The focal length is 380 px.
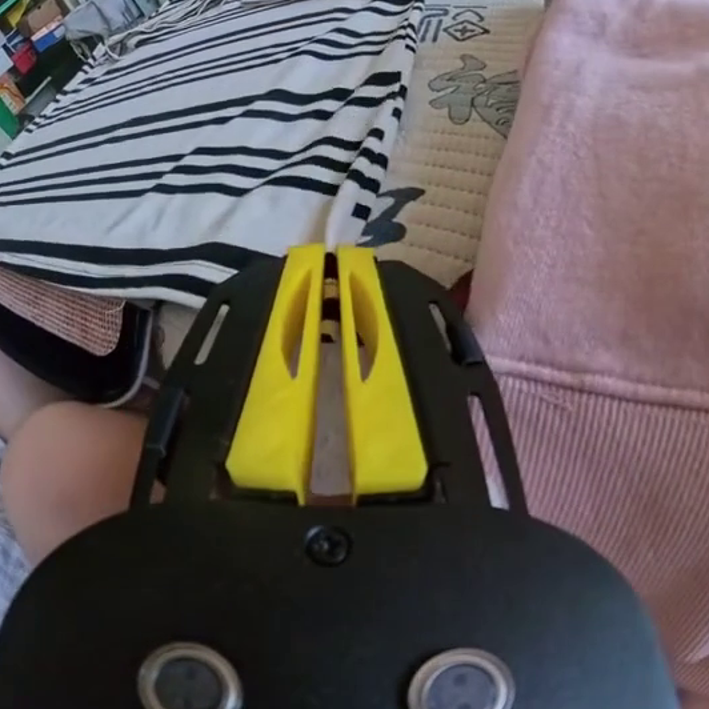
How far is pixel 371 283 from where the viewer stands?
99mm

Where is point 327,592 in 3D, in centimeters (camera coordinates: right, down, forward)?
(-0.3, 3.3, 4.8)

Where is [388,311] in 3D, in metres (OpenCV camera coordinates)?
(0.009, -0.011, 0.094)

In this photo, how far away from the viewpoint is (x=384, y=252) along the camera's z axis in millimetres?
184

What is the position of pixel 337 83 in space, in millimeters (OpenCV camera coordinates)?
(-10, -196, 226)

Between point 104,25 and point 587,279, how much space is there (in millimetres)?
1915

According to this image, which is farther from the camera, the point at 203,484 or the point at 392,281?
the point at 392,281

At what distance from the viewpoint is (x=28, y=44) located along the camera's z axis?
3.860ft

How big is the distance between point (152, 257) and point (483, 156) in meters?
0.207

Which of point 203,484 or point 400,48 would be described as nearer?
point 203,484

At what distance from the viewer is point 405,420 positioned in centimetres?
7.4

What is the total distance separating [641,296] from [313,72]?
277mm

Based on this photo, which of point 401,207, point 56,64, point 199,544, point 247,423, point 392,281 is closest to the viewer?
point 199,544

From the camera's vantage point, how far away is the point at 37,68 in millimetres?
1339

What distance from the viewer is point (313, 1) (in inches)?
11.28

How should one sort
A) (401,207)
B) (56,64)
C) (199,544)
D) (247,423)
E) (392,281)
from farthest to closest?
(56,64) → (401,207) → (392,281) → (247,423) → (199,544)

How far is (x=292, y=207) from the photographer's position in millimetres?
194

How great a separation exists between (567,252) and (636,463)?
6.5 cm

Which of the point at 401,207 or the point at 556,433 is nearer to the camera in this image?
the point at 556,433

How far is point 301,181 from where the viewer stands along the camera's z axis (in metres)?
0.199

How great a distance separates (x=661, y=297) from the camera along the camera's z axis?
0.082 metres

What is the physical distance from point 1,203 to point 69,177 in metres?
0.150

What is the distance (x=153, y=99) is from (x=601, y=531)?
1.496 feet
